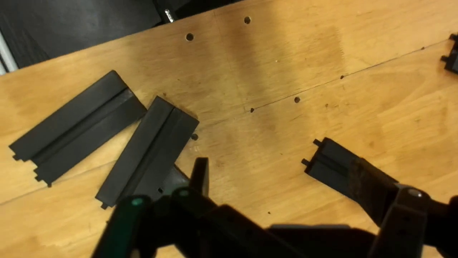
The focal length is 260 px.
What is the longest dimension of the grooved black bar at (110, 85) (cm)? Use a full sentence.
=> The length of the grooved black bar at (110, 85) is about 15 cm.
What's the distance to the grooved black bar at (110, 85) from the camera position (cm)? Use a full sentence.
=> The camera depth at the grooved black bar at (110, 85) is 32 cm.
